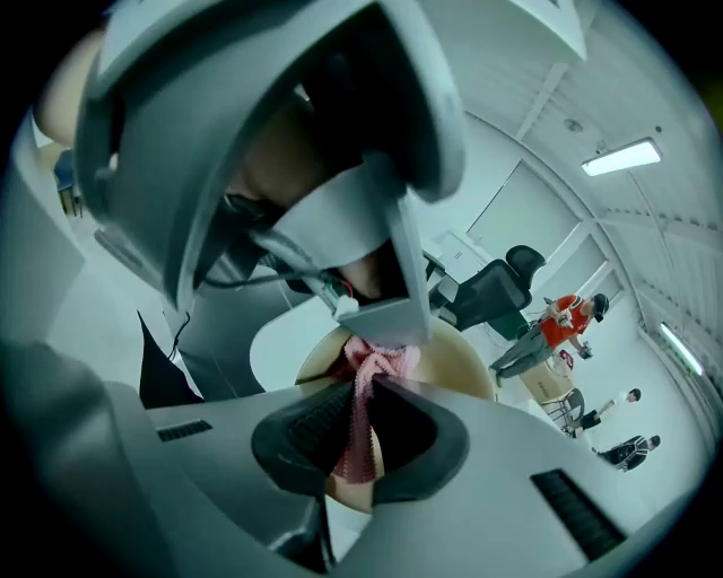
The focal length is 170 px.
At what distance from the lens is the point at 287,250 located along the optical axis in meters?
0.061

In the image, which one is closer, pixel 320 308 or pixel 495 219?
pixel 320 308

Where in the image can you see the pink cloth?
(364,390)

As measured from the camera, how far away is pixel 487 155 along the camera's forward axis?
2085 millimetres

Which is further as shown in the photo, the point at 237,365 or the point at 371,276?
the point at 237,365

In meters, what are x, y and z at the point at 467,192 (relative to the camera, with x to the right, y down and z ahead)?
(1.812, -1.747, 2.533)

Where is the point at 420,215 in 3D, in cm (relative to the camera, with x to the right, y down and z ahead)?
(107.4, -146.3, 307.0)

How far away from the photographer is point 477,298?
97.2cm

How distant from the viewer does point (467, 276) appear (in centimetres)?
275.6

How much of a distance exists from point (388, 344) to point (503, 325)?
3634 mm

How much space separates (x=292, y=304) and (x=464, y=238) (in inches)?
123.20

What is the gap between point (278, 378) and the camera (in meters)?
0.260

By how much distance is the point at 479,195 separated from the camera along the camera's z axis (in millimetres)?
2466

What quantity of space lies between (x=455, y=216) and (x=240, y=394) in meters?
3.547

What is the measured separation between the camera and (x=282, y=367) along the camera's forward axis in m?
0.278

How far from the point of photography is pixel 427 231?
10.277ft

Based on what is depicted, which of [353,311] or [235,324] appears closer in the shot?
[353,311]

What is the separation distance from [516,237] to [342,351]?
3796mm
